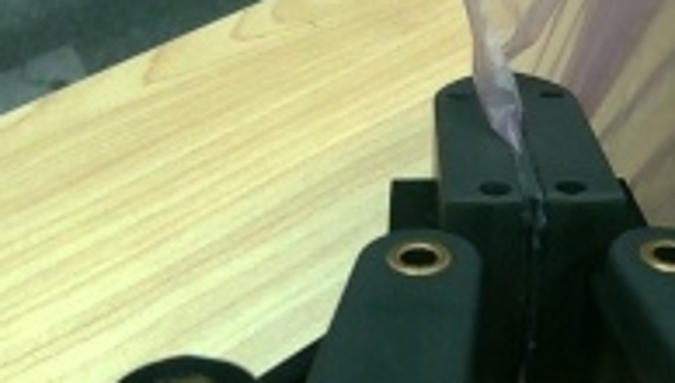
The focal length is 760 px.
Depth to point (461, 259), please. (in centimeters) Answer in JSON.
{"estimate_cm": 7.4}

Compute the depth of point (207, 74) in camera coordinates. (in centimeters) Answer in JSON.
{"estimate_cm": 31.6}

Which one is more distant from the lens: point (81, 349) or point (95, 88)? Answer in JSON.
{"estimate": "point (95, 88)"}

